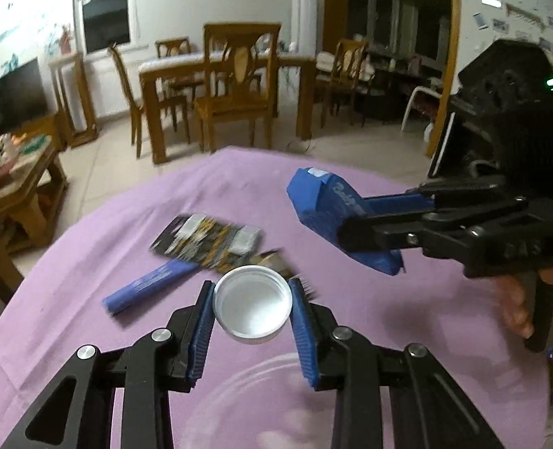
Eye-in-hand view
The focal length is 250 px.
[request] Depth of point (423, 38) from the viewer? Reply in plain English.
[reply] The z-distance from the camera to point (423, 38) is 364.8 cm.
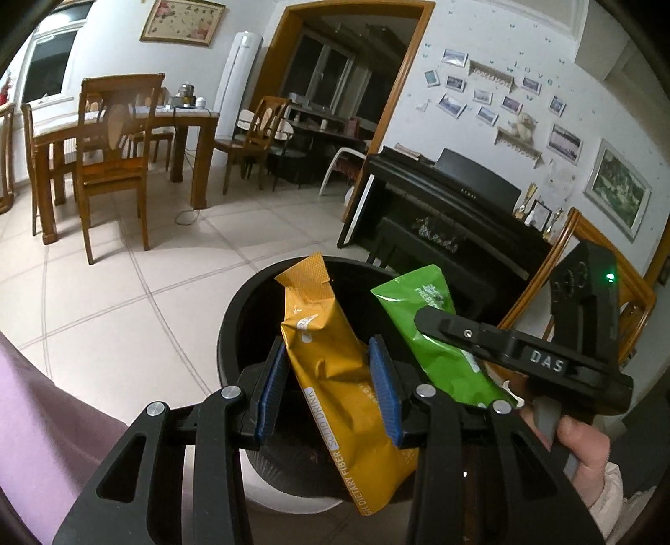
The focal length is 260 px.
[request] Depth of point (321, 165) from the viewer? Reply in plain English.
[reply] The z-distance from the camera to point (321, 165) is 335.4 cm.
